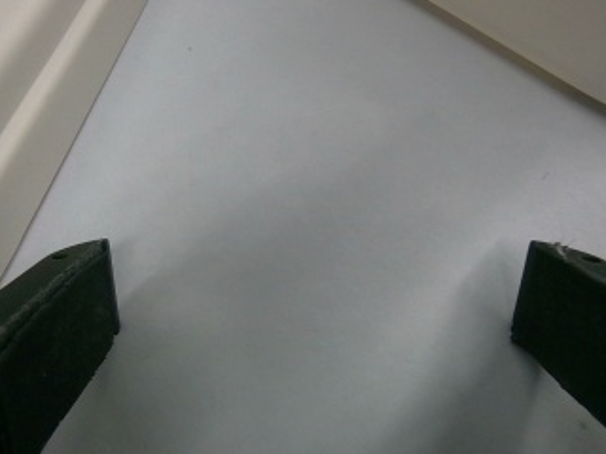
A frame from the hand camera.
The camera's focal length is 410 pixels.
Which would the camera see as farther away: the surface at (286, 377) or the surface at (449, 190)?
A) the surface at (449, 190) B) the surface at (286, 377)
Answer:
A)
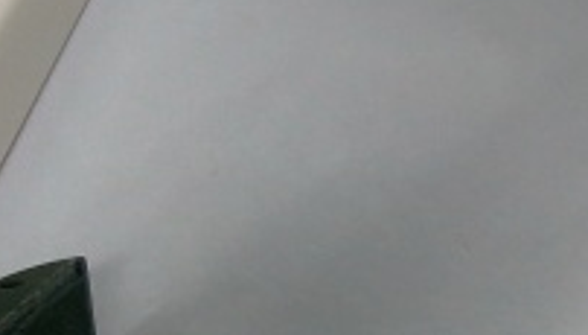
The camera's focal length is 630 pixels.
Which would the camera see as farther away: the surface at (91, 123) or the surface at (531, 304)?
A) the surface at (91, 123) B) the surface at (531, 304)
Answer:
A)
